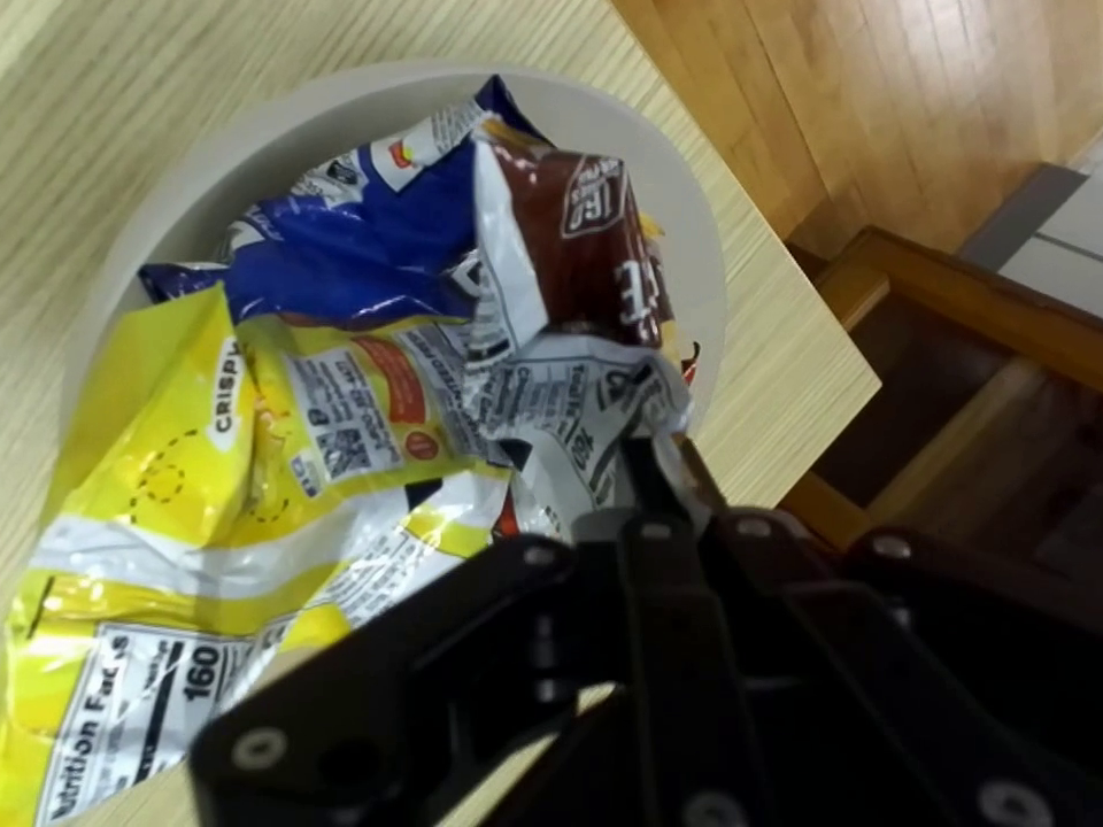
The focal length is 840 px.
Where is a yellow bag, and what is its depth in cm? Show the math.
Pixel: (249, 524)
Endpoints: (79, 402), (266, 667)
Span in the image = sqrt((266 - 79)^2 + (667 - 402)^2) = 324 px
Physical span ≈ 6.7 cm
Distance = focal length * physical span / span in the image = 840 * 6.7 / 324 = 17.4 cm
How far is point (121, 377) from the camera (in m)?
0.17
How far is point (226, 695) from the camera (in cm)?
17.3
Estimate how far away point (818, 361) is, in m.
0.46
